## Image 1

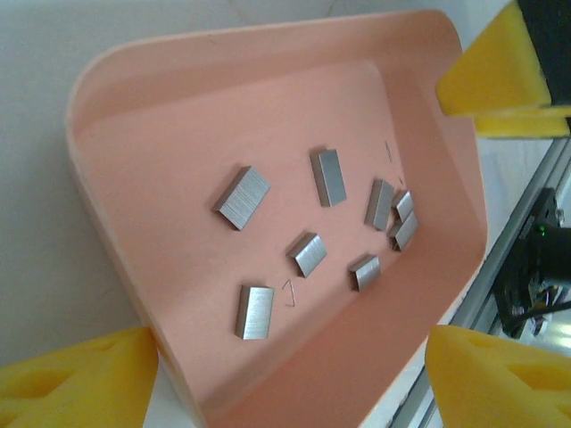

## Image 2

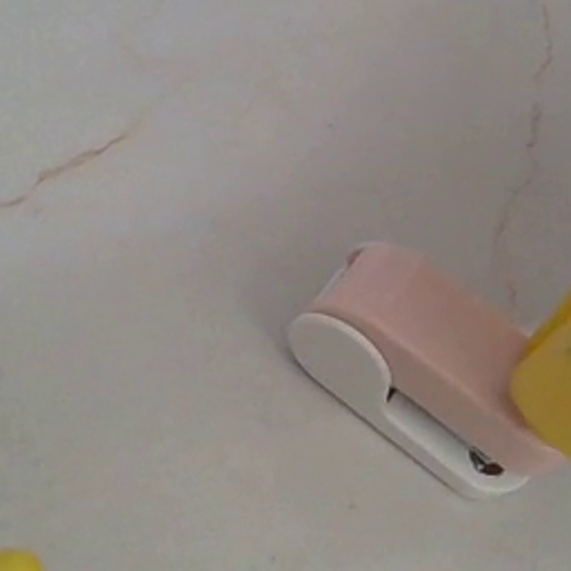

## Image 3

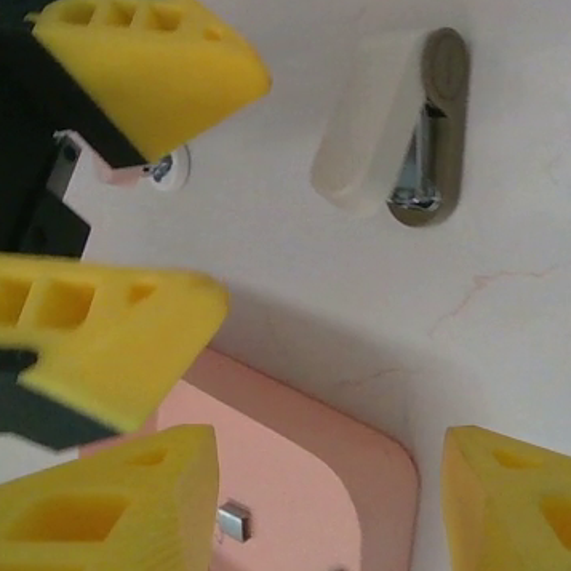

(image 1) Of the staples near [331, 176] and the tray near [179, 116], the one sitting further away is the staples.
